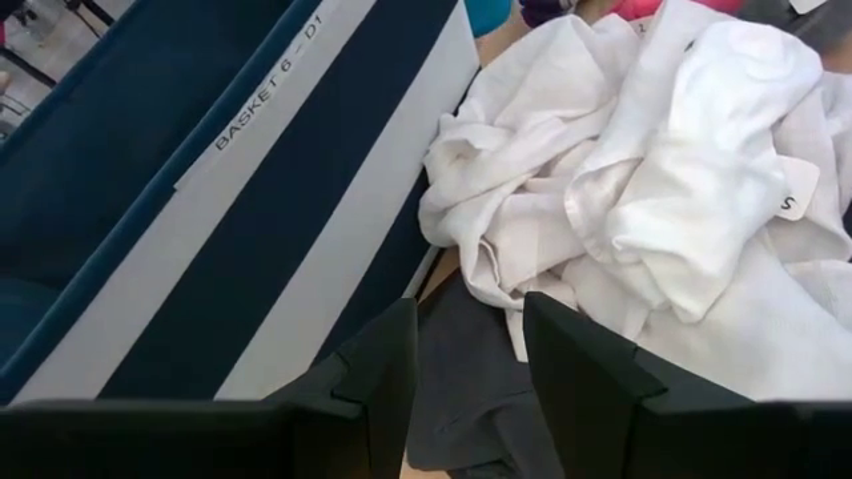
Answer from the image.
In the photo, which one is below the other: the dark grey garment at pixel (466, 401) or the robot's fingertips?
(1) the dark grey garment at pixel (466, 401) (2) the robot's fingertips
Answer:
1
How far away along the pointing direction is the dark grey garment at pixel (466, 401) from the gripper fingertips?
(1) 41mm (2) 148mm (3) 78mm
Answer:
2
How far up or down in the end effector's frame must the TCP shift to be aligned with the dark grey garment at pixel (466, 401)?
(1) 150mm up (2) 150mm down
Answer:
2
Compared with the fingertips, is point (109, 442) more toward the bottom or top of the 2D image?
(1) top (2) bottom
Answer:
2
